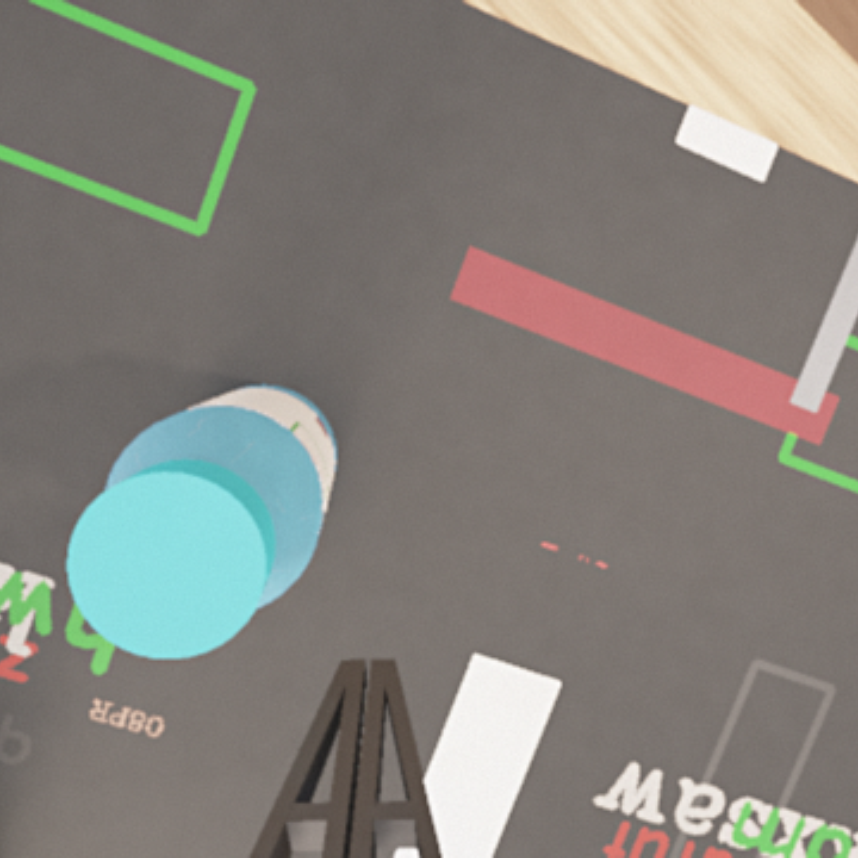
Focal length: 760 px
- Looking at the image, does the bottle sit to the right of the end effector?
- No
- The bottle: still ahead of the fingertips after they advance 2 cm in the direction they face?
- No
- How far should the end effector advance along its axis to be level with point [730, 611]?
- Approx. 10.1 cm.
